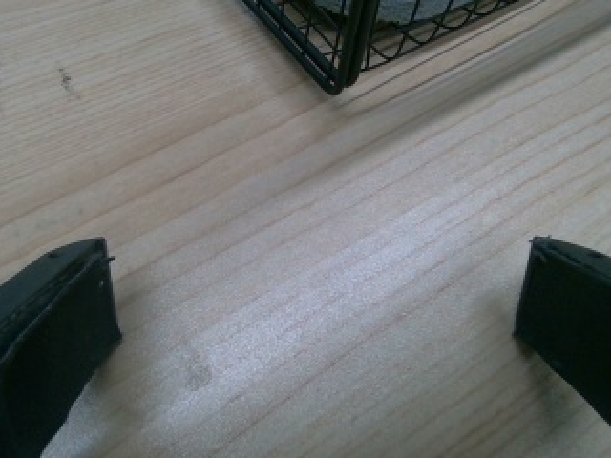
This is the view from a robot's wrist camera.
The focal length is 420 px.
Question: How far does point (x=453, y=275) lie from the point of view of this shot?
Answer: approximately 4.2 in

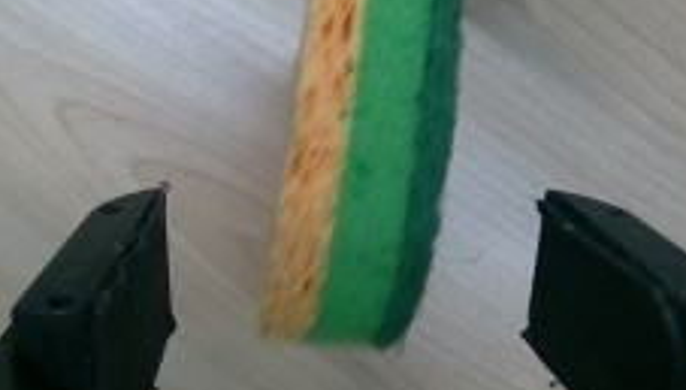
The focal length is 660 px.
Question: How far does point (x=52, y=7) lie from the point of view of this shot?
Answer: approximately 7.5 in

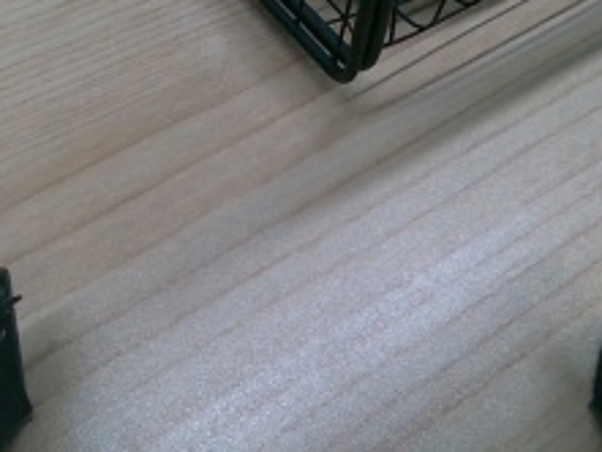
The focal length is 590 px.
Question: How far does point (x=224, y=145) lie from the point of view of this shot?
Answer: approximately 4.7 in

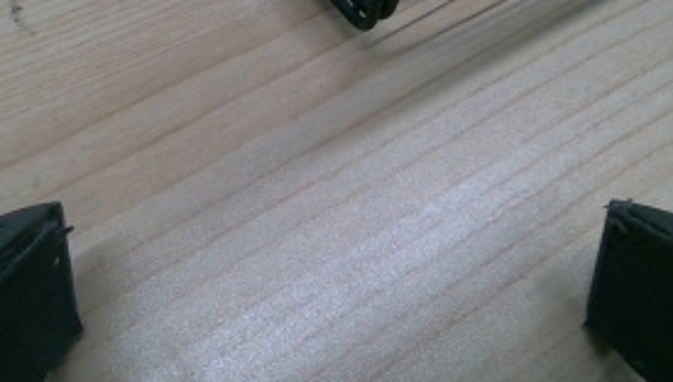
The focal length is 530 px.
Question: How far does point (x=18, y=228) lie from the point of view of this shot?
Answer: approximately 2.6 in

